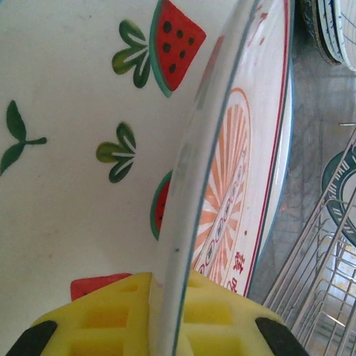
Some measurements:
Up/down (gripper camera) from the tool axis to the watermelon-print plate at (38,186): Up.
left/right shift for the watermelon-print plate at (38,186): Left 41 mm.
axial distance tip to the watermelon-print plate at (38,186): 15 mm.
